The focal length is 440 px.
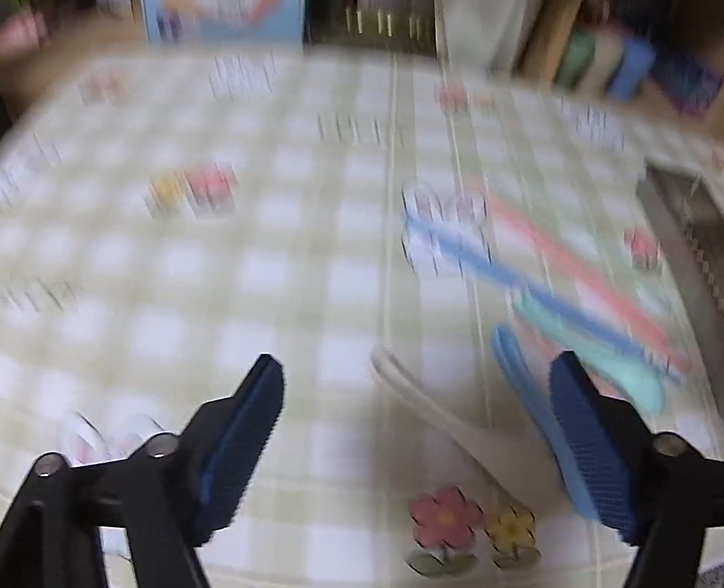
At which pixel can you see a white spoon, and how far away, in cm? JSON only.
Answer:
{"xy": [460, 423], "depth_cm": 26.1}

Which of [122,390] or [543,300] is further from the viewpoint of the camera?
[543,300]

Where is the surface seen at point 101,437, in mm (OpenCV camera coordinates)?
(-167, 95, 232)

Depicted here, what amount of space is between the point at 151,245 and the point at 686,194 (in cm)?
56.3

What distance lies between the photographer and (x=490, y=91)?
1.648 feet

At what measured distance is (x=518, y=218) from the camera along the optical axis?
37.0cm

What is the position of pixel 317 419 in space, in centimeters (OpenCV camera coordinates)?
(-2.8, 7.7, 25.7)

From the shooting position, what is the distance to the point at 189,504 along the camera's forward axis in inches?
2.67

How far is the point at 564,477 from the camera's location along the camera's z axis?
9.31 inches

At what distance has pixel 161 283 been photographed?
0.987 feet

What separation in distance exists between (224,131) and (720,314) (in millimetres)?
494

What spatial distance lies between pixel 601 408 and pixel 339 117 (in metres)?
0.42

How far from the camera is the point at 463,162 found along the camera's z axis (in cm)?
40.8

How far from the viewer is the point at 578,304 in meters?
0.32

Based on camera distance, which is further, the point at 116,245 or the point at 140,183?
the point at 140,183

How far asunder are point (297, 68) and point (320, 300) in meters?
0.34

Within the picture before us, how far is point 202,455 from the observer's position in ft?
0.25
